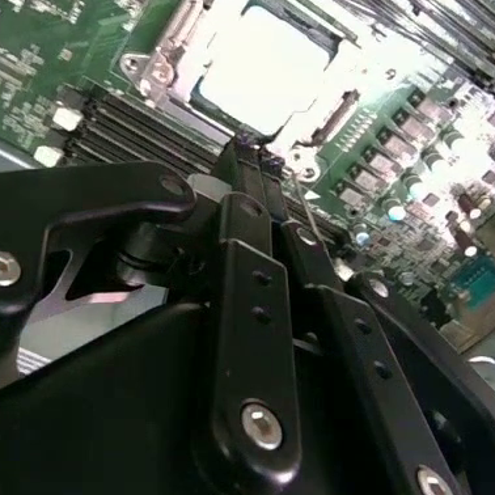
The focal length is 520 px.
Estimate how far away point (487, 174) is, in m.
0.240
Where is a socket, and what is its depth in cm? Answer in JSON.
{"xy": [181, 28], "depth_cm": 20.5}
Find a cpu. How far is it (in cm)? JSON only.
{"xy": [263, 62], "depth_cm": 20.8}
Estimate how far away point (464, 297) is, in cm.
27.1
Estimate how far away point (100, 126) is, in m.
0.230
